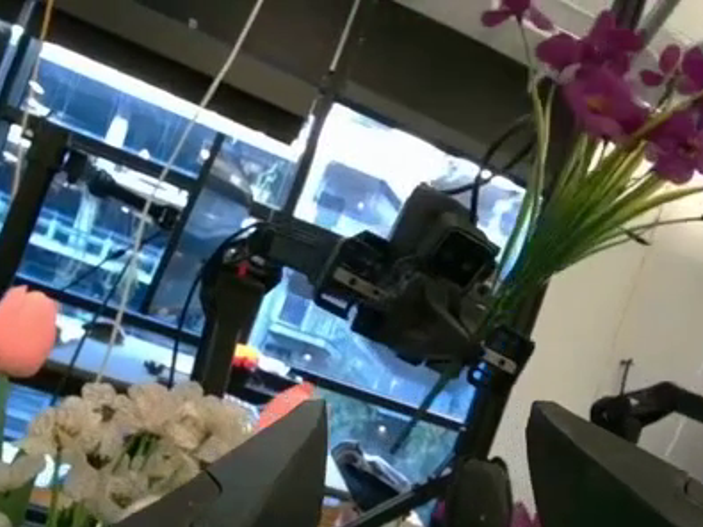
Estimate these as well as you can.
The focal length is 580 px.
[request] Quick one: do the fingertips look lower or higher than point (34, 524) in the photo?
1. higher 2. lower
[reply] 1
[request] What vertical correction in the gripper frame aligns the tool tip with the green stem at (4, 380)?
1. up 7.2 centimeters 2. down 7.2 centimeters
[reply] 2
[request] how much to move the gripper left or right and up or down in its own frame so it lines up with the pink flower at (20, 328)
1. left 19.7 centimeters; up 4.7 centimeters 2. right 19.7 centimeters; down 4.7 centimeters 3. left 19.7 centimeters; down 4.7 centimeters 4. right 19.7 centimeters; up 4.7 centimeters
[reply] 3
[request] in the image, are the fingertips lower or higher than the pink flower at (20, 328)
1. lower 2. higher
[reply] 1
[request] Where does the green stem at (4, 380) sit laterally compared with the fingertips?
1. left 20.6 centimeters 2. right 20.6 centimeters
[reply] 1
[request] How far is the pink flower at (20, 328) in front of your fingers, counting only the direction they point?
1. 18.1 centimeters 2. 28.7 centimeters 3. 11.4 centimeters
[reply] 1
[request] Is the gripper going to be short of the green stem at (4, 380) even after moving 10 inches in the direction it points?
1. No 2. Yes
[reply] 1
